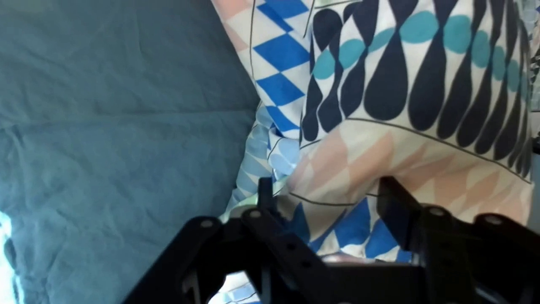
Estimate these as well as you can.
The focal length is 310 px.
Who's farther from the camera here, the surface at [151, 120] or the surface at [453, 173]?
The surface at [151, 120].
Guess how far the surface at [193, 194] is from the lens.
304 millimeters.
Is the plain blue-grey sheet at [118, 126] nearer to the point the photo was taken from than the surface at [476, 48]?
No.
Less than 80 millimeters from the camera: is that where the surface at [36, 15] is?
No.
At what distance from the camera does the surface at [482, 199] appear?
172 millimeters.
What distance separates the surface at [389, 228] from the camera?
152 millimeters.
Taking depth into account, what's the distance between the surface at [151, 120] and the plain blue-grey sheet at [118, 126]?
25 millimeters.
